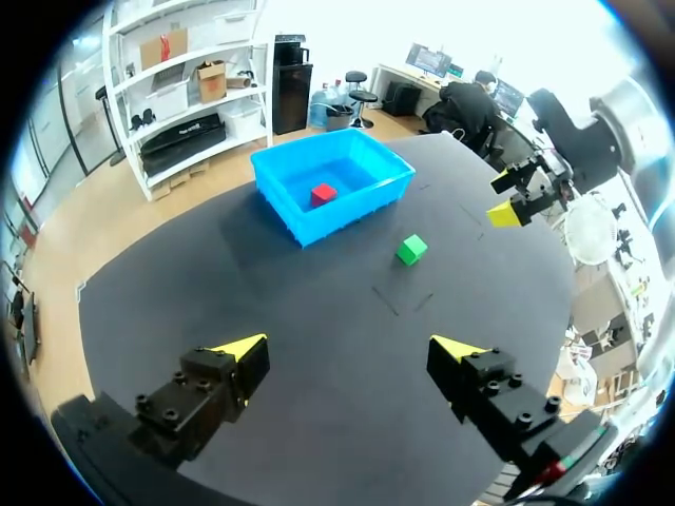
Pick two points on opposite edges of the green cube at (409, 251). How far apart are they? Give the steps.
Physical size: about 4.3 cm
Edges: (401, 260), (421, 239)
Size in the image = sqrt((421 - 401)^2 + (260 - 239)^2) = 29 px
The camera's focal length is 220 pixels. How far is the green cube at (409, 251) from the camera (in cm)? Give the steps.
Distance from the camera = focal length * physical size / size in the image = 220 * 4.3 / 29 = 32.6 cm
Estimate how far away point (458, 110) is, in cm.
129.3
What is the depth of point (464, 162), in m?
0.576
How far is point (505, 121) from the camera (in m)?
1.125
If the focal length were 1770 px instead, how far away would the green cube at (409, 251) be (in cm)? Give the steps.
Distance from the camera = focal length * physical size / size in the image = 1770 * 4.3 / 29 = 262.4 cm
